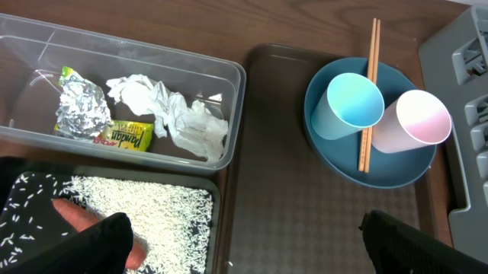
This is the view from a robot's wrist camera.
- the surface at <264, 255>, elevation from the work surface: 0mm
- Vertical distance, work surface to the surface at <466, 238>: 16mm
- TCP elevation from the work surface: 242mm
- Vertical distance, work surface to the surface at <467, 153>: 44mm
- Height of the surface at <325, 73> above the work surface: 46mm
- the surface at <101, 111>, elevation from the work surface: 19mm
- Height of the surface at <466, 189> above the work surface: 30mm
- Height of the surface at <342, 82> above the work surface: 80mm
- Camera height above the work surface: 342mm
